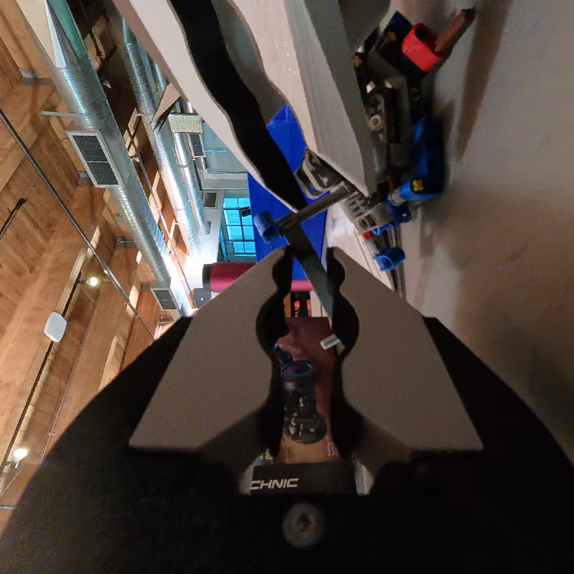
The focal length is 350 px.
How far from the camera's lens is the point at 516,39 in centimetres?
8.9

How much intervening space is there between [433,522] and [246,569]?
0.027m

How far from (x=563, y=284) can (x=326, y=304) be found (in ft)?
0.292

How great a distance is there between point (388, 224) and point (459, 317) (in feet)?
0.169

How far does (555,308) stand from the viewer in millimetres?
77

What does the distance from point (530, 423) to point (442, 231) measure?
0.085 metres

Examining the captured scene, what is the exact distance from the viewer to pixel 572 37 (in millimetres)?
72

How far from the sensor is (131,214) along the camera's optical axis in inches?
180.61

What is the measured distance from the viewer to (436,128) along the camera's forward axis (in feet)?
0.430

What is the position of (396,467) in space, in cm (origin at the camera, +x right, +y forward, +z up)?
(1.9, 5.9, -3.1)

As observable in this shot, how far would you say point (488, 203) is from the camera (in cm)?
10.3

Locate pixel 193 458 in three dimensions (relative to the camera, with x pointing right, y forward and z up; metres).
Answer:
(-0.017, 0.064, -0.031)

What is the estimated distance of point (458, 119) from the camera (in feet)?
0.392

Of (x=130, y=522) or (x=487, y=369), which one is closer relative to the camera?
(x=130, y=522)

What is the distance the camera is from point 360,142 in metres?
0.111

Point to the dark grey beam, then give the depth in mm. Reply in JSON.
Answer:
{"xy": [316, 285], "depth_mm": 146}
